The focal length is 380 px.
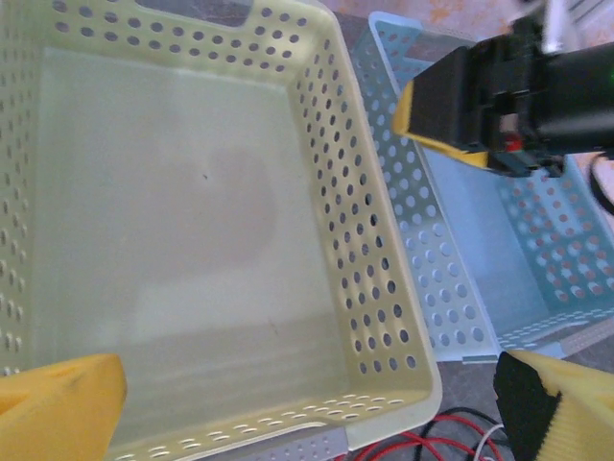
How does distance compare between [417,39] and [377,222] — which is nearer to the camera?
[377,222]

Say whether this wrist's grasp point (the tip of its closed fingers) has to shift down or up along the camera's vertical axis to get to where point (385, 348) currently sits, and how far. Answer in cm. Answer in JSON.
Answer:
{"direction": "down", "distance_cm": 4.0}

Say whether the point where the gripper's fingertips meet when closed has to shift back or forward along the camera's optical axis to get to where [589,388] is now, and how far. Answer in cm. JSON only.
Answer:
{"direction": "back", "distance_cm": 2.4}

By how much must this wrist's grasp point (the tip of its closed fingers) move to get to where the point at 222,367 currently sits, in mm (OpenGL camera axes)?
(-52, -52, -146)

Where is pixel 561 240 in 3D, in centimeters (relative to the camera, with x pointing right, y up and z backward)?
(27.0, -1.0, -38.9)

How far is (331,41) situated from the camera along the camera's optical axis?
0.950 ft

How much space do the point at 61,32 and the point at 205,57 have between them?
10.0 cm

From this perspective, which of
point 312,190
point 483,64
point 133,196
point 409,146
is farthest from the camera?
point 312,190

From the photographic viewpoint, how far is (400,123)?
0.253 m

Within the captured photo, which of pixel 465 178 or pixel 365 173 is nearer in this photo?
pixel 365 173

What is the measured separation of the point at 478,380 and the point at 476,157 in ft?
0.636

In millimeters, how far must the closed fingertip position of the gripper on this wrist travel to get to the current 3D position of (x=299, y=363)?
178

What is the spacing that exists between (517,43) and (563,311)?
0.302 metres

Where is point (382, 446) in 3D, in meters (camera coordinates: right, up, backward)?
(0.057, -0.152, -0.265)

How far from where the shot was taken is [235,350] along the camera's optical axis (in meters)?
0.246

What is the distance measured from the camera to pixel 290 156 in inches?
12.45

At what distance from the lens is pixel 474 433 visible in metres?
0.303

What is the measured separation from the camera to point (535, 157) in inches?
8.75

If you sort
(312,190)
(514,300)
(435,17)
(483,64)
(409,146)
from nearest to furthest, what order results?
1. (483,64)
2. (409,146)
3. (312,190)
4. (514,300)
5. (435,17)

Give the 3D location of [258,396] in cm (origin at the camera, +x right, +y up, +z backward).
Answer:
(-2.8, -10.6, -24.3)

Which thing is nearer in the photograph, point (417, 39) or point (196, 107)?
point (196, 107)

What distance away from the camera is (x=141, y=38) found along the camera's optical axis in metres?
0.279

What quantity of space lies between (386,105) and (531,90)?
12.8cm

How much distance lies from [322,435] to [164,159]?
20.4 cm

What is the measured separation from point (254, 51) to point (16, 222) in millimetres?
212

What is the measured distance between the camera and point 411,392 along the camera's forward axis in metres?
0.219

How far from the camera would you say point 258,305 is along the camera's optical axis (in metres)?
0.261
